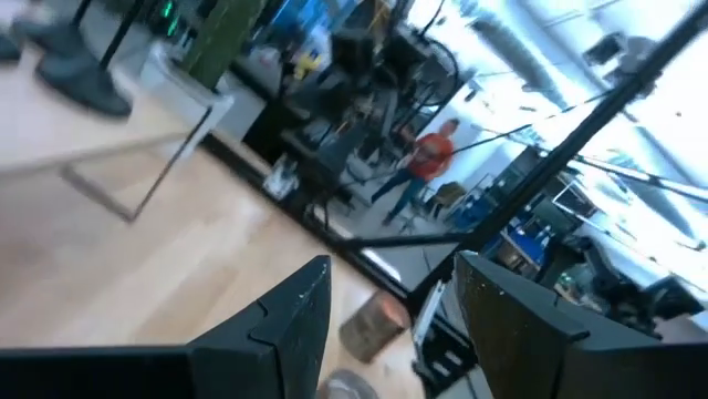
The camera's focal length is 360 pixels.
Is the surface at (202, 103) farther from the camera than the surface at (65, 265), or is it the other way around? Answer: the surface at (202, 103)
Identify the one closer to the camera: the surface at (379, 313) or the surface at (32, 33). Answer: the surface at (32, 33)
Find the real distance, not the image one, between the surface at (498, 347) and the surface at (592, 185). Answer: approximately 514.8 centimeters
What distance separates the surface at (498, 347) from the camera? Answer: approximately 8.1 centimeters
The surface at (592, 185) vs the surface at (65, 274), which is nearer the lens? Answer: the surface at (65, 274)
